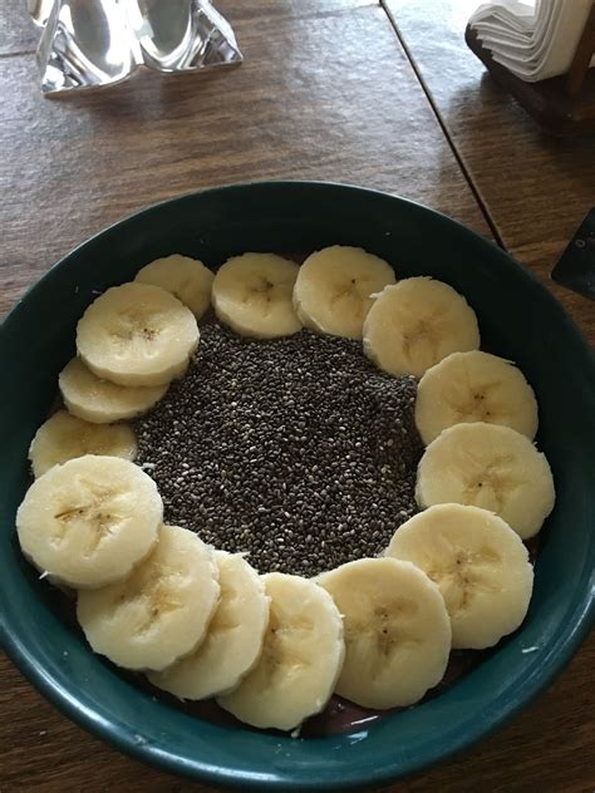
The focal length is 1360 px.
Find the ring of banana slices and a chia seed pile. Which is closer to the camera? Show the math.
Ring of banana slices: pixel (220, 589), depth ≈ 30.1 cm
Chia seed pile: pixel (284, 449), depth ≈ 33.7 cm
Compare the depths: 30.1 < 33.7
Closer: ring of banana slices
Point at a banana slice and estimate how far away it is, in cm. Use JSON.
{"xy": [291, 658], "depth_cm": 29.5}
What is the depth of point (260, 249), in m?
0.369
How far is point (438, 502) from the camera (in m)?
0.323
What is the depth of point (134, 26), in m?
0.424
